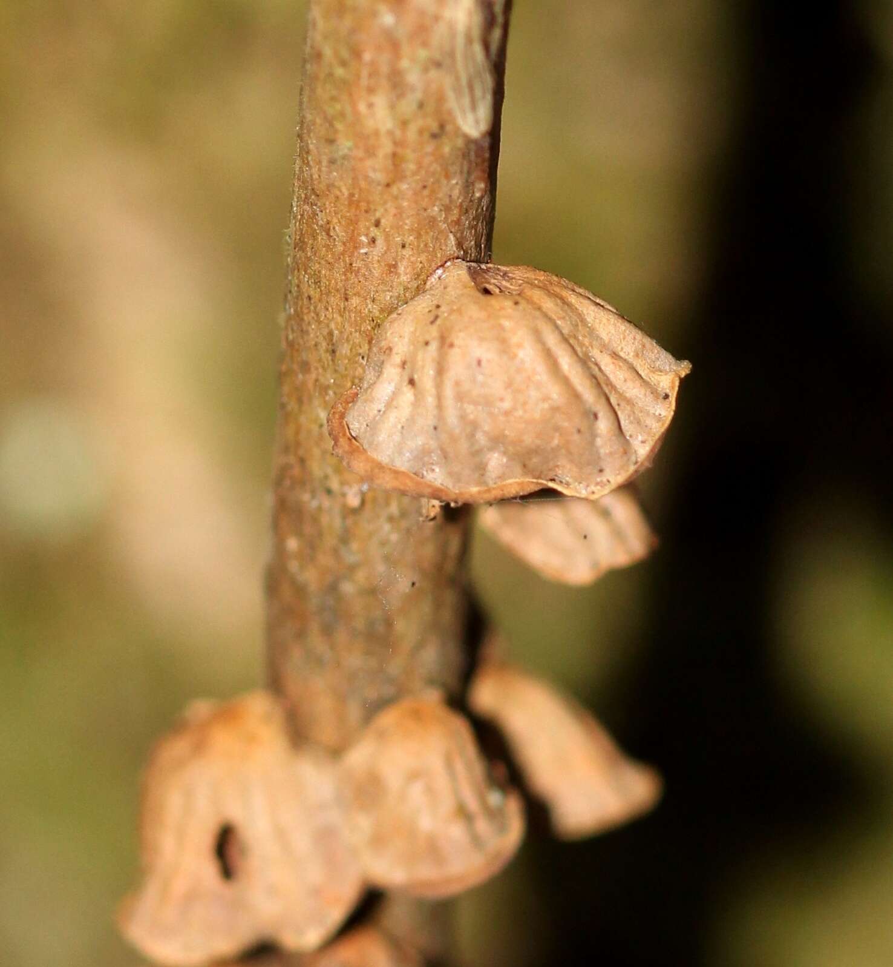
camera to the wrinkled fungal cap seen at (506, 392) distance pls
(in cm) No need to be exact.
6

